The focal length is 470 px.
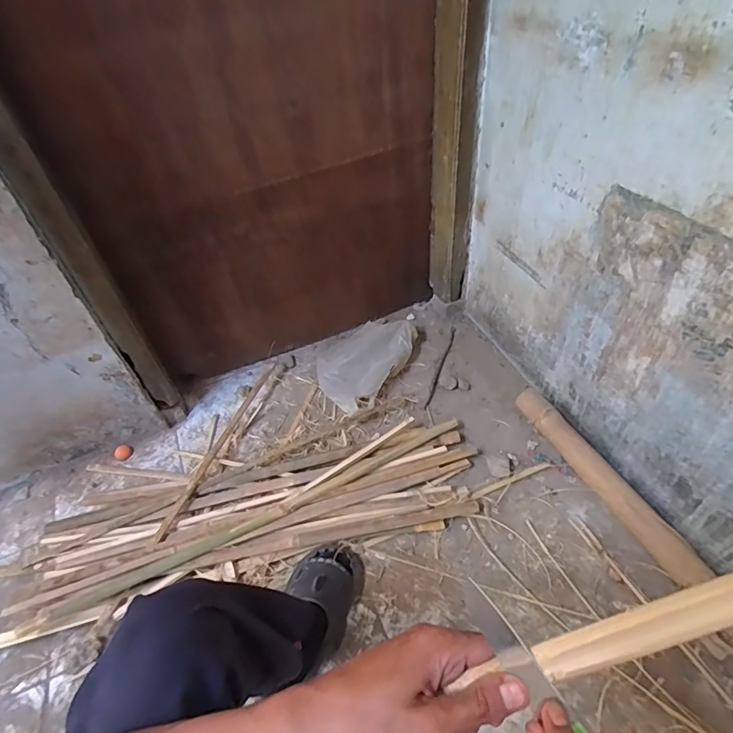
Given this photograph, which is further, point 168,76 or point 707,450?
point 168,76

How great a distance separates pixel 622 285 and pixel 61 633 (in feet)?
4.23

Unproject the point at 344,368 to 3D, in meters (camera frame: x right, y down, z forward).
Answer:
(-0.061, 0.005, 1.305)

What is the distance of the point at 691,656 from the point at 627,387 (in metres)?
0.48

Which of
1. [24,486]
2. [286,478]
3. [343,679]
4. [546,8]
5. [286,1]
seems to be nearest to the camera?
[343,679]

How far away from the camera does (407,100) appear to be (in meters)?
1.12

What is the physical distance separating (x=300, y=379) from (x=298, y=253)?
34.7 centimetres

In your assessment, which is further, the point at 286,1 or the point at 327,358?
the point at 327,358

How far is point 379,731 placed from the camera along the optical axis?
27.6 centimetres

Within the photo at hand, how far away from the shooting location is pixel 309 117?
1.05 m

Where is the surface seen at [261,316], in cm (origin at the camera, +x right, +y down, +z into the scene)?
(-29.8, -14.2, 133.8)

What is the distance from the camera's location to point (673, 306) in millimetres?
781

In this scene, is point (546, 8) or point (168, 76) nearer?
point (546, 8)

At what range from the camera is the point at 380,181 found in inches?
47.90

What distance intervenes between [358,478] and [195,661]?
2.294 feet

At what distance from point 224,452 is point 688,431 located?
3.337 feet

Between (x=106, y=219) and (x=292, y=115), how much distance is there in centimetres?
44.6

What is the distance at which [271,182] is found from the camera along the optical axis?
1108 millimetres

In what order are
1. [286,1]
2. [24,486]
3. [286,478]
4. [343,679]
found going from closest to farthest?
1. [343,679]
2. [286,1]
3. [286,478]
4. [24,486]

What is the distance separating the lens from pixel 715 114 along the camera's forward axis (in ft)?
2.03

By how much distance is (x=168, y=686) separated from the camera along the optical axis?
15.03 inches

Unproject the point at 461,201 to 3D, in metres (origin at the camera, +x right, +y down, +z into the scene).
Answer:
(0.245, -0.426, 1.215)

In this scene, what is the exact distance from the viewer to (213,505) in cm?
109.8
